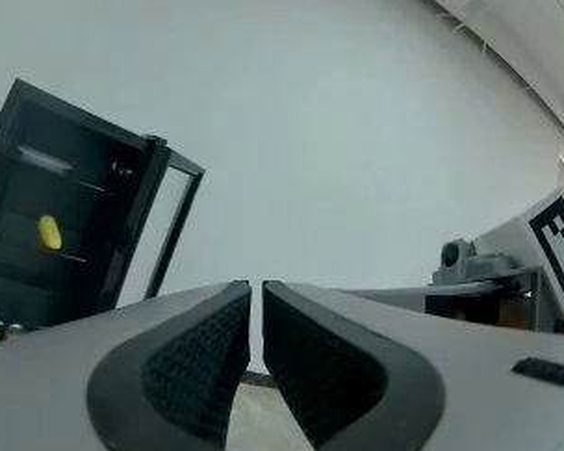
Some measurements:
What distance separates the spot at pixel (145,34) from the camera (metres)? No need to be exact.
1.1
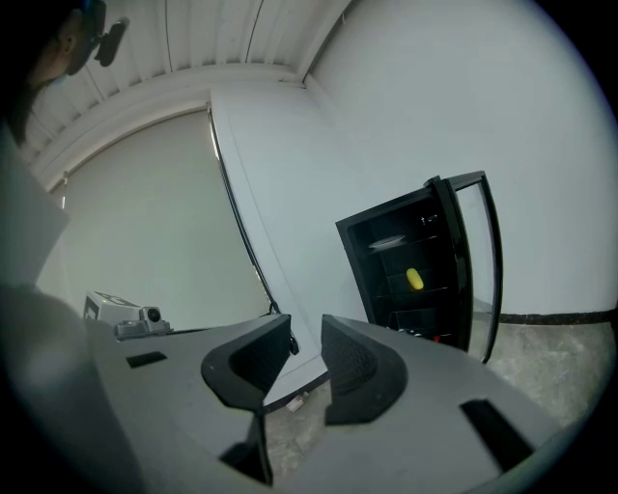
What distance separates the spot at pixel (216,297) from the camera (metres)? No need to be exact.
0.8
